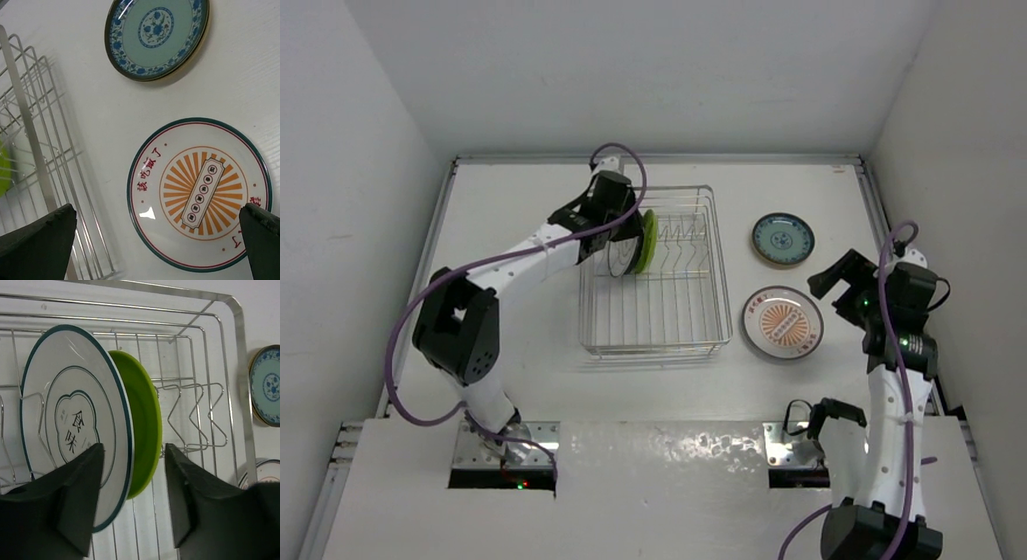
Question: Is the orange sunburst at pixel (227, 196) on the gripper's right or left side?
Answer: right

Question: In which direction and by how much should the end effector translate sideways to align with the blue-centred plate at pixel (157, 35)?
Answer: right: 0.4 centimetres

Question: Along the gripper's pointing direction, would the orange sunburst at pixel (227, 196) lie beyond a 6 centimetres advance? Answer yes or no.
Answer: yes

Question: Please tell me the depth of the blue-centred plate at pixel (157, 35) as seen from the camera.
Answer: 34.7 centimetres

